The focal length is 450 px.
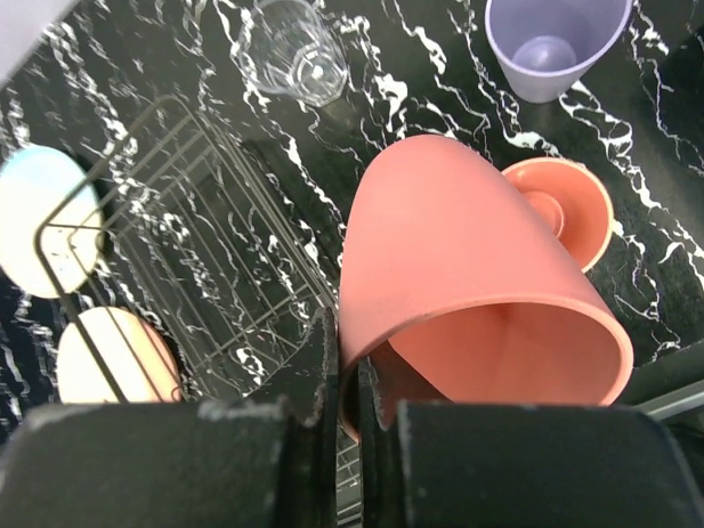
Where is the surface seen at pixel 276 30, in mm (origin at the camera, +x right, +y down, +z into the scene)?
(-83, -257, 488)

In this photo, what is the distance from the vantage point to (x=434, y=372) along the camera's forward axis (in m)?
0.16

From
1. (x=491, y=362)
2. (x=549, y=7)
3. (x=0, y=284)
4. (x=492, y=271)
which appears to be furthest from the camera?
(x=0, y=284)

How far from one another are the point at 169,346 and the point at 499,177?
531 millimetres

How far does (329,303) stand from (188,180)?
23.3 cm

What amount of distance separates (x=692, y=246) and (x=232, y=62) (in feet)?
1.64

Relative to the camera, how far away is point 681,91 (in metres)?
0.37

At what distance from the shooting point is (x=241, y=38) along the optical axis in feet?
1.65

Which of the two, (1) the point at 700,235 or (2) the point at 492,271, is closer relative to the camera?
(2) the point at 492,271

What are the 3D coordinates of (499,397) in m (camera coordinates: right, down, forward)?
(0.050, 0.045, 0.150)

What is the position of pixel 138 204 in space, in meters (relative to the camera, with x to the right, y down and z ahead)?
(-0.274, -0.076, 0.573)

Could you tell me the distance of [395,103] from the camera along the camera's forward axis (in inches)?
17.82

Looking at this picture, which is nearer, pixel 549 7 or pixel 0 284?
pixel 549 7

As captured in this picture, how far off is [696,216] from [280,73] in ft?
1.40

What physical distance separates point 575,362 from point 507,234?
0.165 feet

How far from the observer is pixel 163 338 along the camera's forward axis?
0.58 metres

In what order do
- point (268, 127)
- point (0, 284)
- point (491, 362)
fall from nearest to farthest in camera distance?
point (491, 362) < point (268, 127) < point (0, 284)

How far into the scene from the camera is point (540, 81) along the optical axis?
0.31 m

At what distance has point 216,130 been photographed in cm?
52.1

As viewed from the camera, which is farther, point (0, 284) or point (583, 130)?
point (0, 284)

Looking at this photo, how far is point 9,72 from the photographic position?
628 millimetres

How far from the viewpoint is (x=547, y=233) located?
0.12 m

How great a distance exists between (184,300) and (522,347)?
48.9 centimetres
